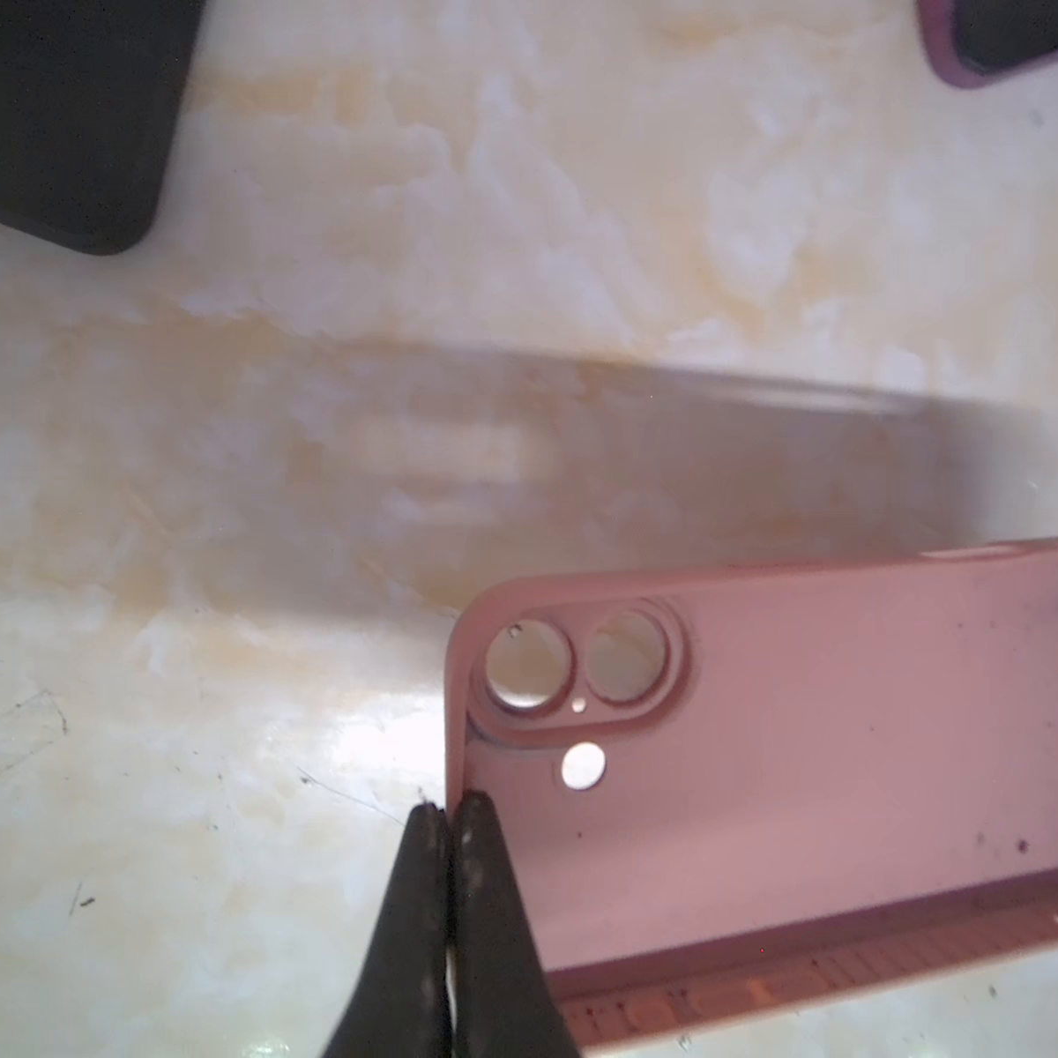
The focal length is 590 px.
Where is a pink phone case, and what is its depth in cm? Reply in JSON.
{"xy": [884, 795], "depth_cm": 11.5}
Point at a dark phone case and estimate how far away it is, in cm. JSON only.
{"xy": [49, 156], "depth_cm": 13.0}
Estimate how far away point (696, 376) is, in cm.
14.5
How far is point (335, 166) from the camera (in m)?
0.136
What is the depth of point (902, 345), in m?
0.146
